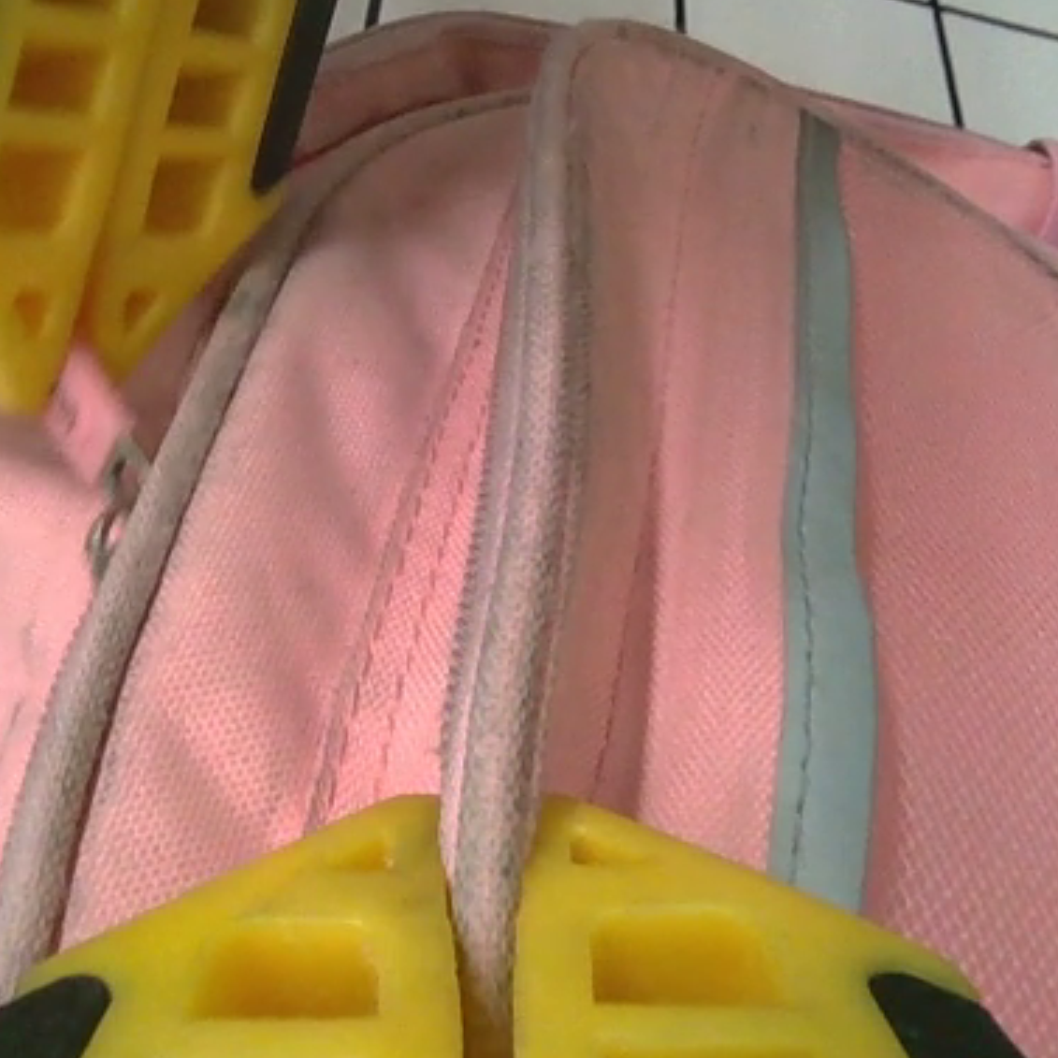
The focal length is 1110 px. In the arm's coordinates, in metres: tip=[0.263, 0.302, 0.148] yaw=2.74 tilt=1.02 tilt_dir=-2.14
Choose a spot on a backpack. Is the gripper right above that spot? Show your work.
Backpack: at (509, 610)
Where the gripper would land: (475, 858)
Gap right in the image ≈ -0.001 m
Gap up in the image ≈ 0.016 m
Image right, in the arm's axes = (cos(yaw), sin(yaw)) = (cos(2.74), sin(2.74)) = (-0.920, 0.391)
Image up, in the arm's axes = (-sin(yaw), cos(yaw)) = (-0.391, -0.920)
Move = gap right × image right + gap up × image up = -0.001 × (-0.920, 0.391) + 0.016 × (-0.391, -0.920) = (-0.005, -0.015) m
New position = tip + move = (0.263, 0.302) + (-0.005, -0.015) = (0.258, 0.287) m
Distance to move = √((-0.005)² + (-0.015)²) = 0.016 m
Lined up (within 0.02 m)? 0.016 < 0.02, so yes
